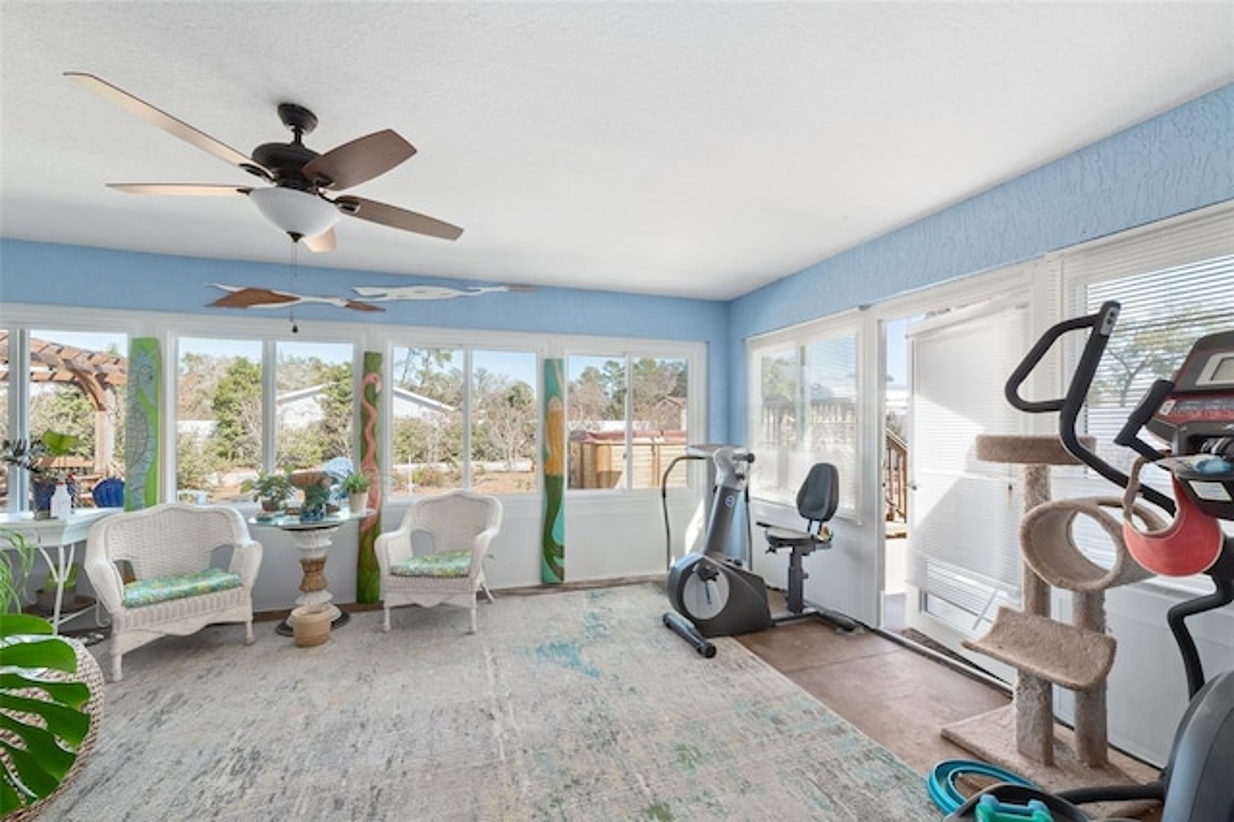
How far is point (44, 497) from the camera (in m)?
3.14
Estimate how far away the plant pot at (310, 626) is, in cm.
312.9
